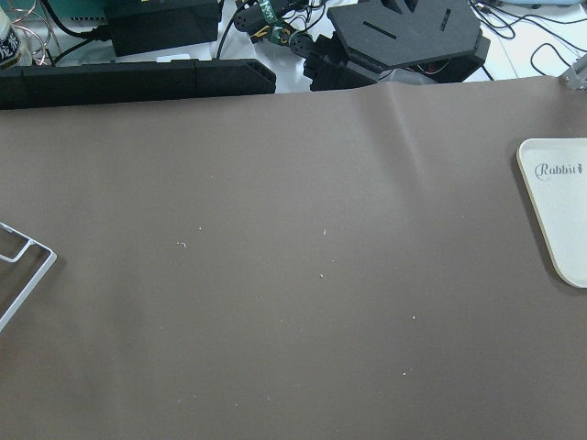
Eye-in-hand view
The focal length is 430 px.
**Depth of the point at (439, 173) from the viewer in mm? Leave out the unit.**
578

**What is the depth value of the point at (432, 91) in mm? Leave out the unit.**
628

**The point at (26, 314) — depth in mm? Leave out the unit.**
417

